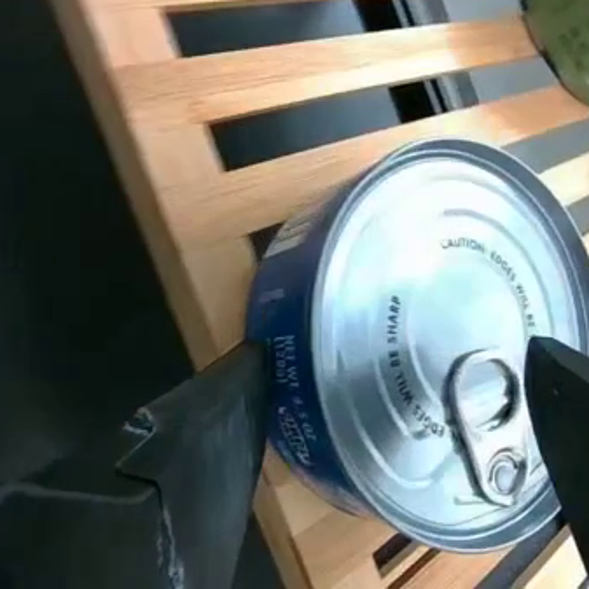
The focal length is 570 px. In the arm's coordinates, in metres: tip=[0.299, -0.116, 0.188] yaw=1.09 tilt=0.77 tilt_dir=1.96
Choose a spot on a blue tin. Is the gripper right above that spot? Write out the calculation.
Blue tin: pixel (423, 338)
Spot straight below the gripper: (393, 371)
Gap right in the picture: about 0.007 m
Gap up in the picture: about 0.007 m
Picture right, in the arm's axes = (cos(yaw), sin(yaw)) = (cos(1.09), sin(1.09)) = (0.462, 0.887)
Picture up, in the arm's axes = (-sin(yaw), cos(yaw)) = (-0.887, 0.462)
Move = gap right * picture right + gap up * picture up = 0.007 * (0.462, 0.887) + 0.007 * (-0.887, 0.462) = (-0.003, 0.009) m
Goal = tip + move = (0.299, -0.116) + (-0.003, 0.009) = (0.296, -0.107) m
Distance to move = sqrt((-0.003)^2 + 0.009^2) = 0.009 m
Lined up (within 0.02 m)? 0.009 < 0.02, so yes
